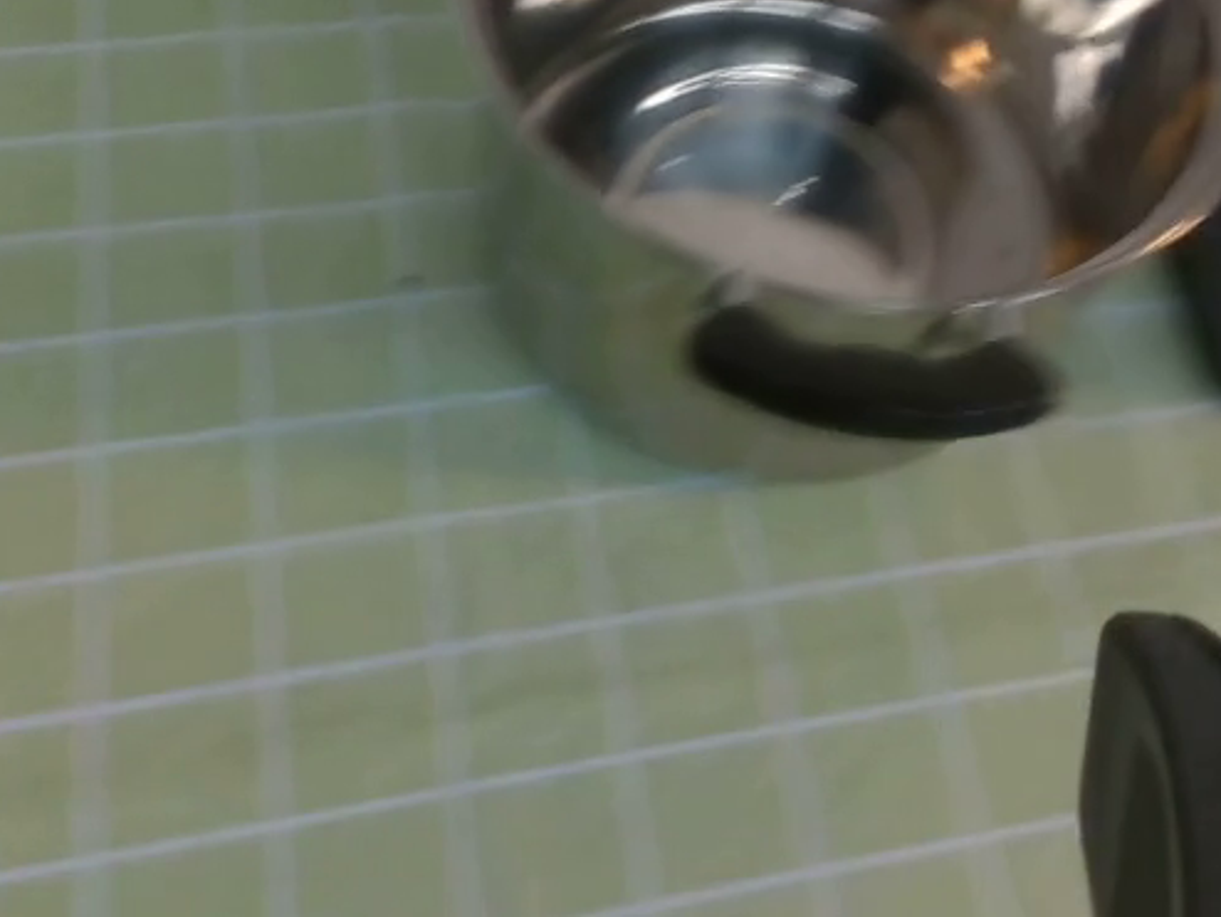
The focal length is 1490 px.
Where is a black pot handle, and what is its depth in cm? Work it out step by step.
Pixel: (994, 386)
Edges: (691, 357), (1054, 403)
Span in the image = sqrt((1054 - 691)^2 + (403 - 357)^2) = 366 px
Physical span: about 8.0 cm
Distance from the camera = focal length * physical span / span in the image = 1490 * 8.0 / 366 = 32.6 cm
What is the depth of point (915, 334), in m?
0.340
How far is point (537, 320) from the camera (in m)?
0.469
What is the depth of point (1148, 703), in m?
0.098
